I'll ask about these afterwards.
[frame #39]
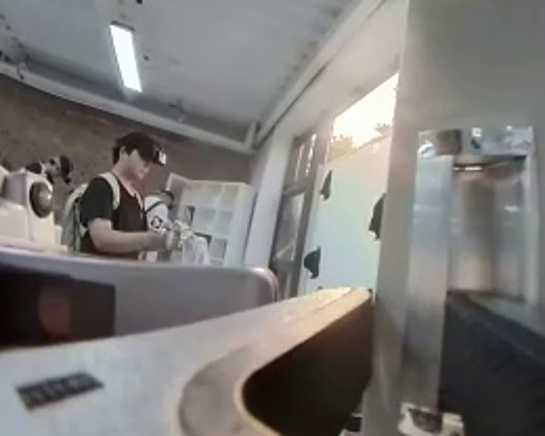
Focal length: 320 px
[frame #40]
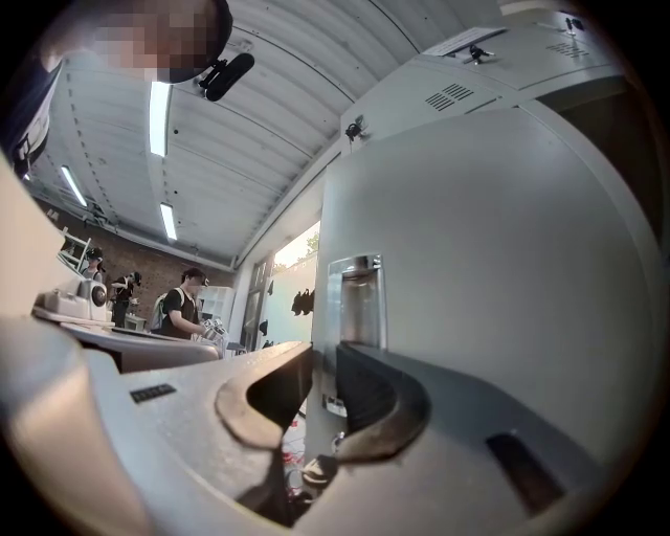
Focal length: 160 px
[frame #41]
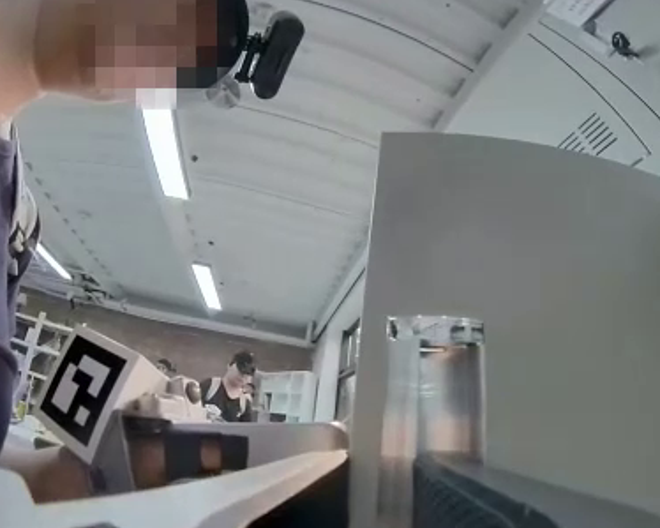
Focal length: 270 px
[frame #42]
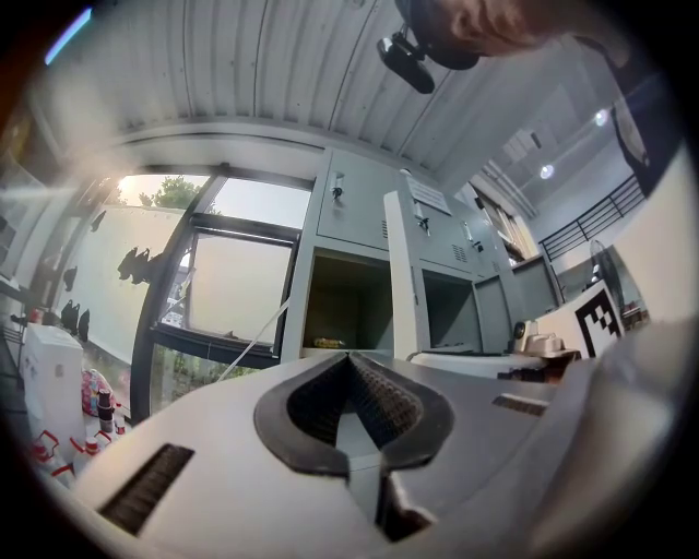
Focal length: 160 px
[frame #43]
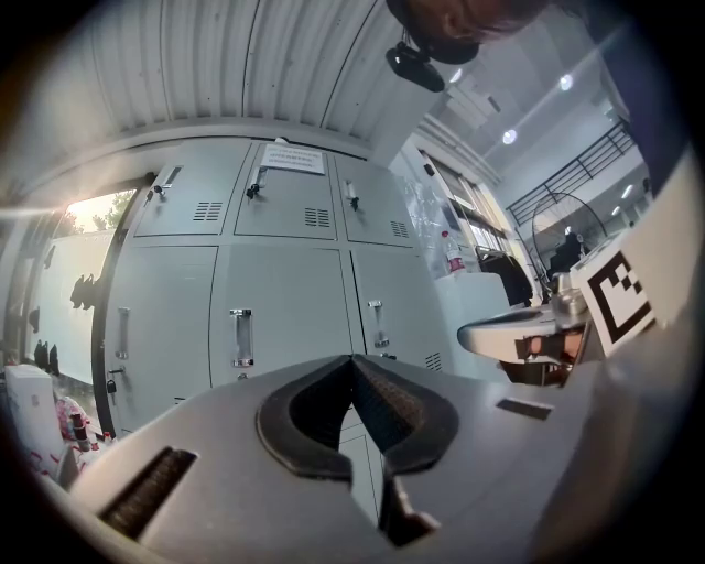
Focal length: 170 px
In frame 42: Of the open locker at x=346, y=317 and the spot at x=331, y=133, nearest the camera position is the open locker at x=346, y=317.
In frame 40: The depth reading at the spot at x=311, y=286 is 5.2 feet.
